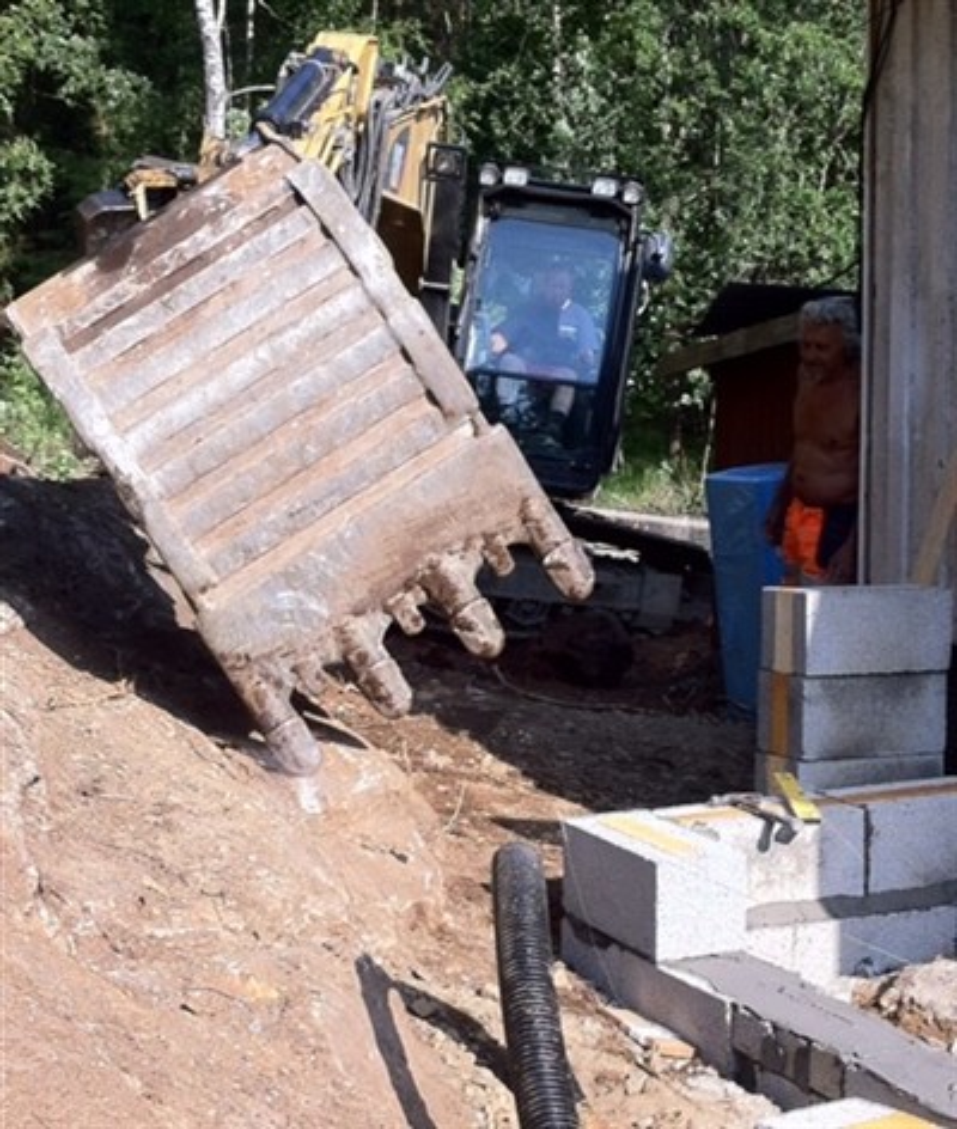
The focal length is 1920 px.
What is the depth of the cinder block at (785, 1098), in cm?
520.3
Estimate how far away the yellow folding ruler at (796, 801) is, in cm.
630.7
